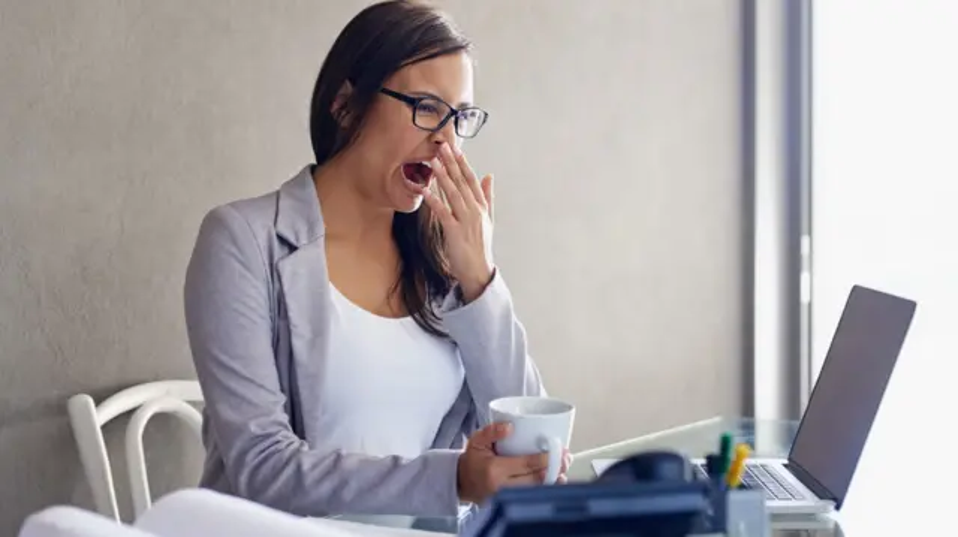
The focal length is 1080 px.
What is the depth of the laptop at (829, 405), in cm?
129.1
